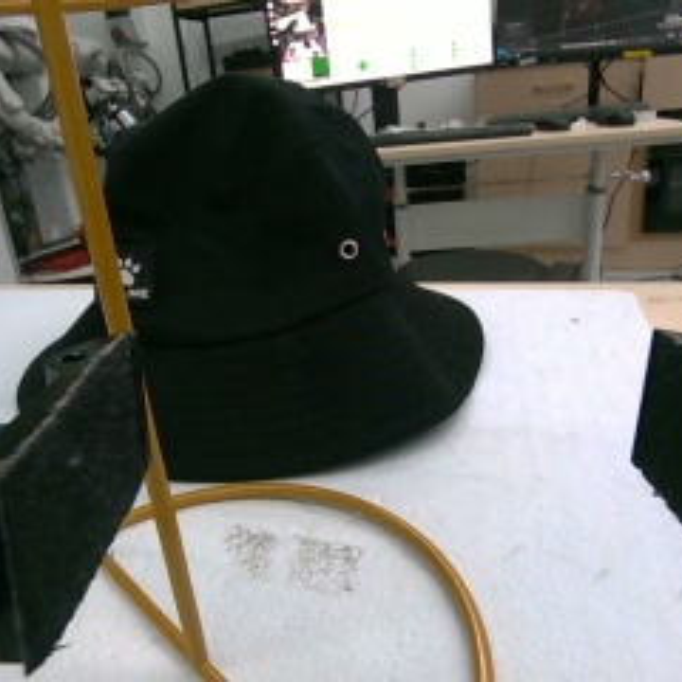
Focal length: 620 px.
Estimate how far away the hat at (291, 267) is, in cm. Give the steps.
Physical size ≈ 18.2 cm
Opposite edges: (242, 73), (340, 462)
Apparent size = √((340 - 242)² + (462 - 73)²) = 401 px
Depth = focal length · physical size / apparent size = 620 · 18.2 / 401 = 28.1 cm
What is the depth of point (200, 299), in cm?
29.9
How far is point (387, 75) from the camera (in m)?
1.75
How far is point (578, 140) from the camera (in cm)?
128.4
